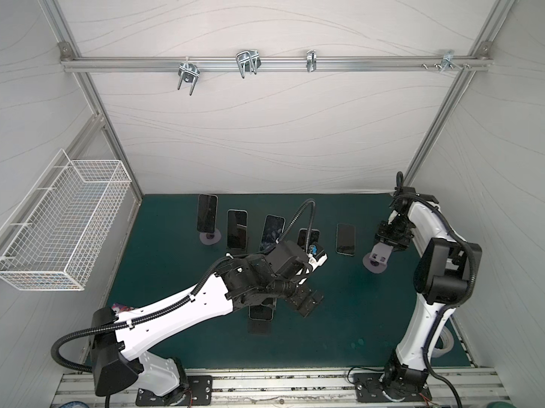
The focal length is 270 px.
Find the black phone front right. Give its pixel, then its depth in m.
(346, 245), 1.065 m
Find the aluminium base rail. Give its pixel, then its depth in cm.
(451, 389), 71.5 cm
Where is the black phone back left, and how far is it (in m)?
(206, 223), 1.023 m
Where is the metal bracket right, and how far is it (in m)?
(449, 60), 0.785 m
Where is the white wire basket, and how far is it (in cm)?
(51, 244), 68.7 cm
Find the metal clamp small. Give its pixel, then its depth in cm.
(311, 61), 80.6 cm
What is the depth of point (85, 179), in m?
0.818
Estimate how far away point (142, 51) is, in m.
0.818
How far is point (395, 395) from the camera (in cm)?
70.9
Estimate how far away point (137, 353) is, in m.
0.416
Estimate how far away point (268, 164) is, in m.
1.132
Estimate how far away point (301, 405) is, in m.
0.730
